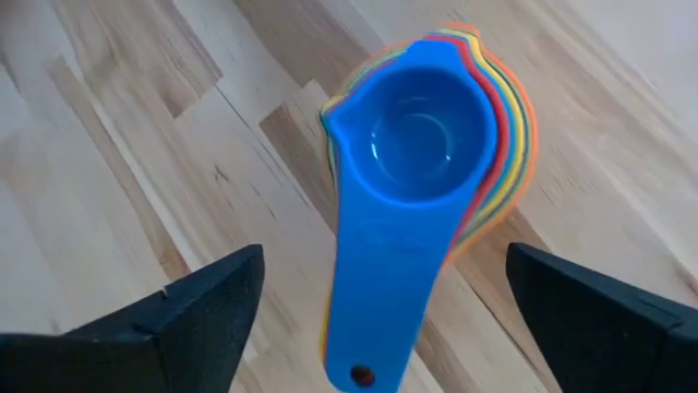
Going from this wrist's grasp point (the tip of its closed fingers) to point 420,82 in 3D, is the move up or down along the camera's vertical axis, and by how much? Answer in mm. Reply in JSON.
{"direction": "up", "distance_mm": 60}

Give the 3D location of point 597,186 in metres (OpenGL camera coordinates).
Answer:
(0.122, 0.006, -0.178)

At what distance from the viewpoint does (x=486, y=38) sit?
19.3 cm

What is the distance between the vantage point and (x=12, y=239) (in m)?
0.247

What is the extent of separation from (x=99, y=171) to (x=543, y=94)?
0.279m

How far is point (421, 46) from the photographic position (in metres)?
0.126

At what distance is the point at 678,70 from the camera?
6.85 inches

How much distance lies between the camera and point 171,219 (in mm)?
224

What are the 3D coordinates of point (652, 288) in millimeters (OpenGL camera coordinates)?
(145, -44, -171)

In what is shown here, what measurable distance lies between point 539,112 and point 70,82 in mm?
305

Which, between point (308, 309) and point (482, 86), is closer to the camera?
point (482, 86)

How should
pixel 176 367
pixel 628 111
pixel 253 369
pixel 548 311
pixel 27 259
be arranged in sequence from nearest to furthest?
pixel 176 367 < pixel 548 311 < pixel 628 111 < pixel 253 369 < pixel 27 259

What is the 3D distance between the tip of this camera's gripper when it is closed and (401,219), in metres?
0.019

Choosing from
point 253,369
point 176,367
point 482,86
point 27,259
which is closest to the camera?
point 176,367

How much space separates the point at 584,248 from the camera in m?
0.178

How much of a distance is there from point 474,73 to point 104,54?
0.252 m

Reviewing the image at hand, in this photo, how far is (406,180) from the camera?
13.5cm

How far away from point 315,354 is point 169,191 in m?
0.136

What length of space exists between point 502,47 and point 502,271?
12.0 cm

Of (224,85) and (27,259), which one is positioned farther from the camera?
(27,259)

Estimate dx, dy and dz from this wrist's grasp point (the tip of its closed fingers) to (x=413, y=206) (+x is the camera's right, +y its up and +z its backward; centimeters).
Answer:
(1.0, 1.5, -1.4)

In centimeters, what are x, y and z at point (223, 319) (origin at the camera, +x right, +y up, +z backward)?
(-3.0, -2.7, -7.9)

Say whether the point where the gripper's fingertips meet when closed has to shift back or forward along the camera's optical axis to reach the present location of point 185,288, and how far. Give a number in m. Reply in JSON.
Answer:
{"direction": "back", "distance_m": 0.036}

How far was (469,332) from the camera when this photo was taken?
18.6cm

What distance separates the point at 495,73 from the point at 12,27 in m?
0.339

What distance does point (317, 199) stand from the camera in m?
0.206
